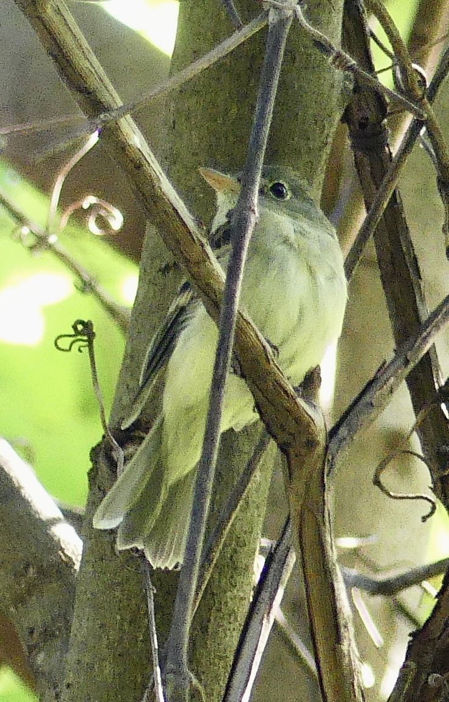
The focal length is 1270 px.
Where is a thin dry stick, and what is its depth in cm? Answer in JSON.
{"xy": [229, 516], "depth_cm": 38.6}
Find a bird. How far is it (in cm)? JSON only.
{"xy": [189, 351], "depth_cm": 44.2}
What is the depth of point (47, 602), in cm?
47.7
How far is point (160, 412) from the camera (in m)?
0.46
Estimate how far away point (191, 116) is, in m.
0.47
